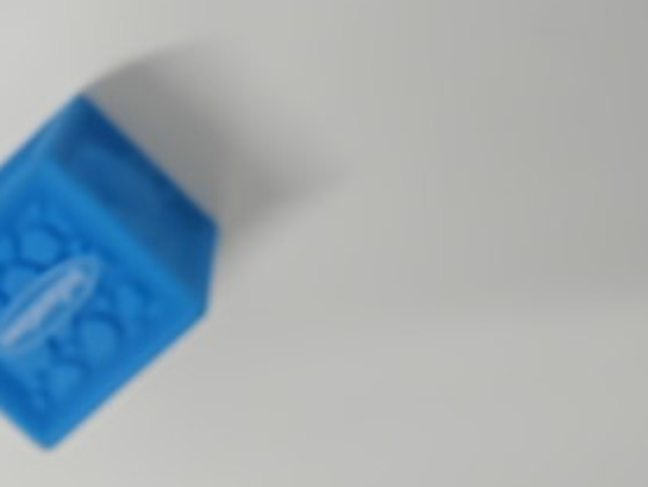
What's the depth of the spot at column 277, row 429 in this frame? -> 346 mm
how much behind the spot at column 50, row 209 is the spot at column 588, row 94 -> 44 mm
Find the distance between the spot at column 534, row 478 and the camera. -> 354 mm
